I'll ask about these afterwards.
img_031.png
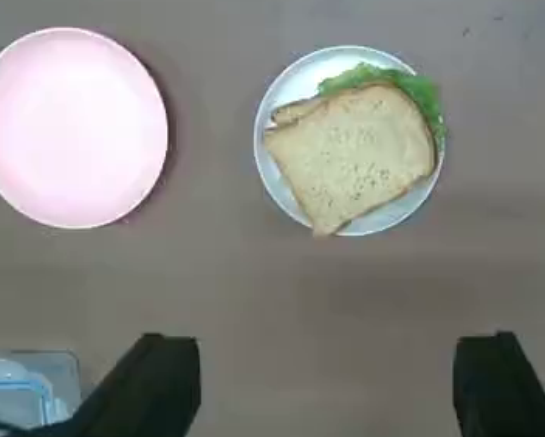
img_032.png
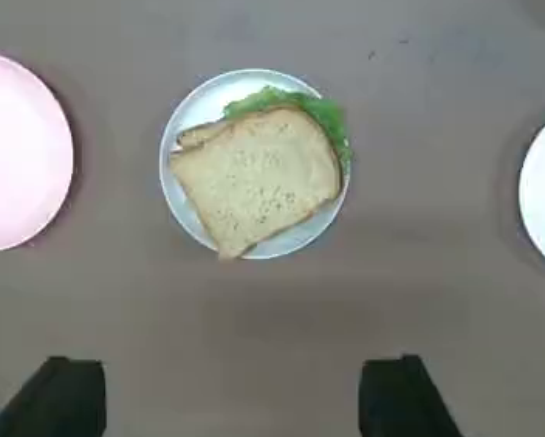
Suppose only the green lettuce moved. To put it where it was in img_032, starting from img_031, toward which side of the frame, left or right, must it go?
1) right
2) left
2)
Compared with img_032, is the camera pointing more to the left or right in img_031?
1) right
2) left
2)
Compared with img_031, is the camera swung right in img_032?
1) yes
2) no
1)
